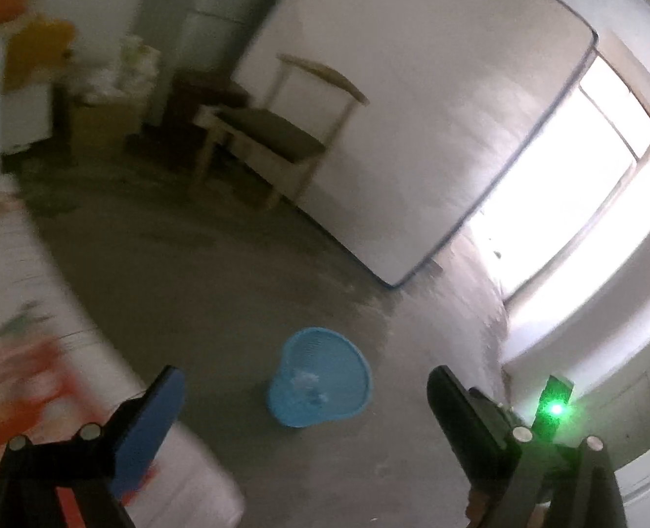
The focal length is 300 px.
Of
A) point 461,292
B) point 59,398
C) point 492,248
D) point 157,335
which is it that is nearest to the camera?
point 59,398

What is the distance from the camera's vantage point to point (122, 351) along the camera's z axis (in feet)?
2.08

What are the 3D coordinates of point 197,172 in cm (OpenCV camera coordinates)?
(-52.3, -39.4, 114.3)

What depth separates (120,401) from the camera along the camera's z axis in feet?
0.72

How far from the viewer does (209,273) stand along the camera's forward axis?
3.221 feet

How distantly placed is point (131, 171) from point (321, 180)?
35.60 inches

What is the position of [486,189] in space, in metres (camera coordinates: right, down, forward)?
(0.708, -0.333, 1.155)

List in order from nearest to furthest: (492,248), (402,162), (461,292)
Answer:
(402,162)
(461,292)
(492,248)

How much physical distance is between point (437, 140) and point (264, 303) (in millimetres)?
977

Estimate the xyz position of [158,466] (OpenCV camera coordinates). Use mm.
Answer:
(-147, 180, 194)

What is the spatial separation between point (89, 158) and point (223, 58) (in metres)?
0.93

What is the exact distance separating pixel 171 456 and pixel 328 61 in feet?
5.00

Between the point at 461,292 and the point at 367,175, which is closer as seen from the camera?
the point at 367,175

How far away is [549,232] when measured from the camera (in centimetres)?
259.2

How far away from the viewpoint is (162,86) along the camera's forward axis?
1.24m

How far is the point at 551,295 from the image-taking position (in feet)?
6.14

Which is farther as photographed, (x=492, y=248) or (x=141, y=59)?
(x=492, y=248)

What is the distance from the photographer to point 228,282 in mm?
1004

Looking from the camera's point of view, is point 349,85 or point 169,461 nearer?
point 169,461

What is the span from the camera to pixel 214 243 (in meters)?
1.09

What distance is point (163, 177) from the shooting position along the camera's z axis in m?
1.20

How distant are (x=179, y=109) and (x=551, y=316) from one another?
2.53m

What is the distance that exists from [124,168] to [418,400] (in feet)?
5.35
